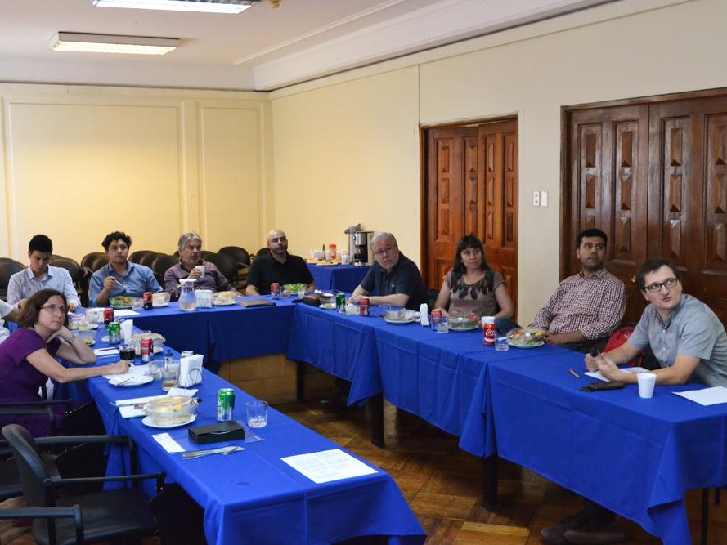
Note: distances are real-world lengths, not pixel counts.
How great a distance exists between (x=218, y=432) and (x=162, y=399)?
504 mm

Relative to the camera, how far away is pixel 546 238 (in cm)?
640

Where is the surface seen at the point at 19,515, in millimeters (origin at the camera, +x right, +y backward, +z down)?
(-1037, -2463, 734)

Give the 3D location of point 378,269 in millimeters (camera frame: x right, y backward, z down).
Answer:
(106, -5923, -24)

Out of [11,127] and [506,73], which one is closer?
[506,73]

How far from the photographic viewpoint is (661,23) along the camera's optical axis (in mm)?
5351

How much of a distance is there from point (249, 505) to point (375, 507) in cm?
43

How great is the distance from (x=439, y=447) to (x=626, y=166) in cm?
242

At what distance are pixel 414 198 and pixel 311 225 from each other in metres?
2.21

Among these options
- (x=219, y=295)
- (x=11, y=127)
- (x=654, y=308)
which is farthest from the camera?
(x=11, y=127)

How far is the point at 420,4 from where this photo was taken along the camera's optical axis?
22.3ft

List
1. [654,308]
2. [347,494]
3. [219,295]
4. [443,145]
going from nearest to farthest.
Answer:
1. [347,494]
2. [654,308]
3. [219,295]
4. [443,145]

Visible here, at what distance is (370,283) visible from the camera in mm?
6004

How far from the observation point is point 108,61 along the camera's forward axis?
31.3 feet

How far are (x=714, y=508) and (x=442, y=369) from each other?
1463 millimetres

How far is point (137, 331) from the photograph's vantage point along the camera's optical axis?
4.96 metres

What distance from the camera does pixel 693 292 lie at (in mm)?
5371

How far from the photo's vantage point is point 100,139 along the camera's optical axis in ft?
31.8

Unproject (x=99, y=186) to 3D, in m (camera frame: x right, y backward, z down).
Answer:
(-3.16, -9.78, -1.03)

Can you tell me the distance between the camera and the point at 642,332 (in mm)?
3775

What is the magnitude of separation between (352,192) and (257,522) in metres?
6.77

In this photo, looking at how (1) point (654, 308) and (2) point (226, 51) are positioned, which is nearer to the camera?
(1) point (654, 308)

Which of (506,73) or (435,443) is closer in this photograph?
(435,443)
